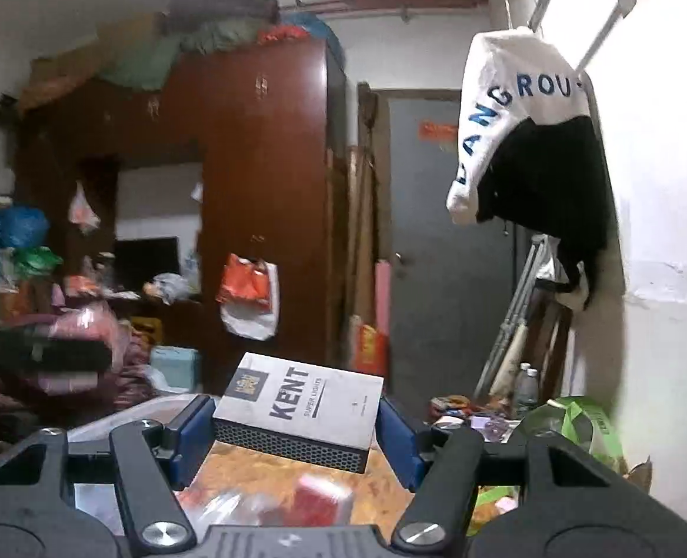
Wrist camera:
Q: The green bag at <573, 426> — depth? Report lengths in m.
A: 0.63
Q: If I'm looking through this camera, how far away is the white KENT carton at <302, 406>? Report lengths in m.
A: 0.12
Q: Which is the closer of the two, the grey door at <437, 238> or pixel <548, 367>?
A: pixel <548, 367>
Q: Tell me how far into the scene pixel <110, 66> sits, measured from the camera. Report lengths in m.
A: 2.62
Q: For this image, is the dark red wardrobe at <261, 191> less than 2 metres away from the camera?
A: no
